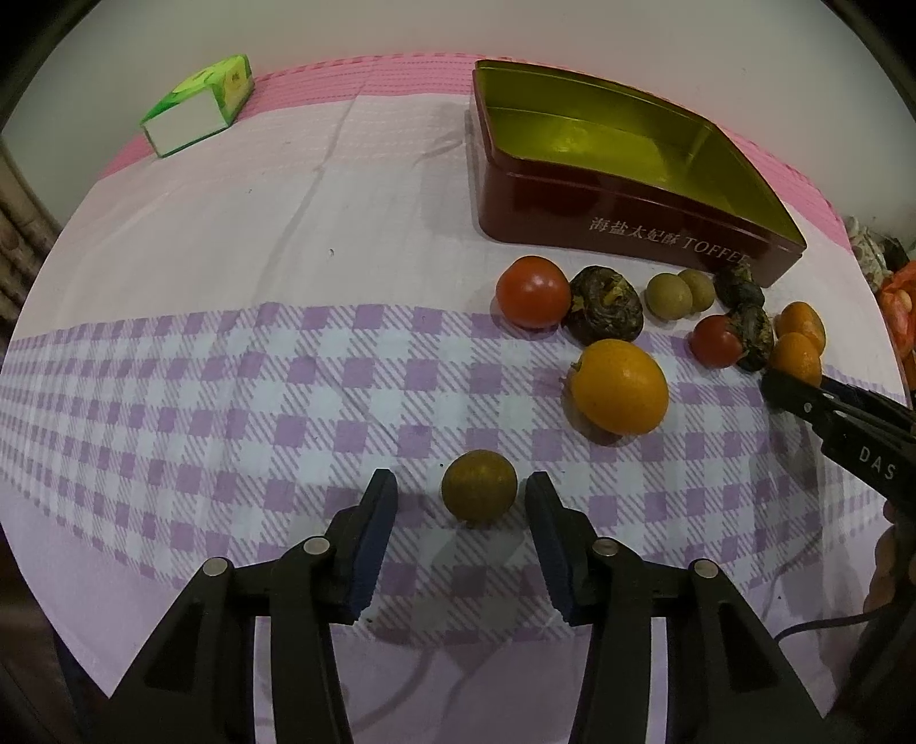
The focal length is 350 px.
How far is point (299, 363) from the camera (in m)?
0.14
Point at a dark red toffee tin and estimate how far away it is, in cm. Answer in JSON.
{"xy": [679, 205], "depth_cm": 13.4}
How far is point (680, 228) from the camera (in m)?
0.15
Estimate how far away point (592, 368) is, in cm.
12.0
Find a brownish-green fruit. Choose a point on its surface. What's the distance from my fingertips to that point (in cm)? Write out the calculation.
Where the fingertips would meet: pixel (458, 478), depth ≈ 13.1 cm
Brownish-green fruit: pixel (478, 484), depth ≈ 11.3 cm
Forward = object depth − fingertip depth = 11.3 − 13.1 = -1.8 cm
Right of the fingertips ≈ 0.7 cm
Down from the fingertips ≈ -0.3 cm
Straight-line distance = √(forward² + right² + down²) = √((-1.8)² + 0.7² + (-0.3)²) = 2.0 cm
